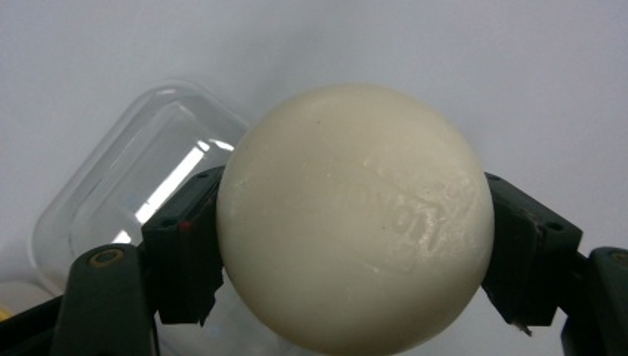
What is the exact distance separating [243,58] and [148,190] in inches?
2.90

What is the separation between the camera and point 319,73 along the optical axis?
0.144 metres

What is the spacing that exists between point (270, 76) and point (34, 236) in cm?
13.1

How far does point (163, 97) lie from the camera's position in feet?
0.479

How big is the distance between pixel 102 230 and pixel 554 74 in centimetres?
21.4

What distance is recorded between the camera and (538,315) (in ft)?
0.230

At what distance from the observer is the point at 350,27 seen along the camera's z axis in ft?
0.473

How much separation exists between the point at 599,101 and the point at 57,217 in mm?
248

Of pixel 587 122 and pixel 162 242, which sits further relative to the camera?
pixel 587 122

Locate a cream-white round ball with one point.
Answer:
(356,223)

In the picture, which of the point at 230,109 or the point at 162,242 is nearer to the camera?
the point at 162,242

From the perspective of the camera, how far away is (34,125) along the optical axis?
0.485 feet

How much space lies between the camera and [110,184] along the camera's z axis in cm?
14.5

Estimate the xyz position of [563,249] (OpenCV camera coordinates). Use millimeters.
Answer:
(52, 15, 65)

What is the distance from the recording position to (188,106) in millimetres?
145

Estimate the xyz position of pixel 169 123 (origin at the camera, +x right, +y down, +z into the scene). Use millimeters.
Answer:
(-65, -24, 145)

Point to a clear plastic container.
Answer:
[141,193]

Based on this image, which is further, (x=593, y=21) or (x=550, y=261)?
(x=593, y=21)

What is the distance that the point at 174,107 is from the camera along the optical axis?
5.72 inches
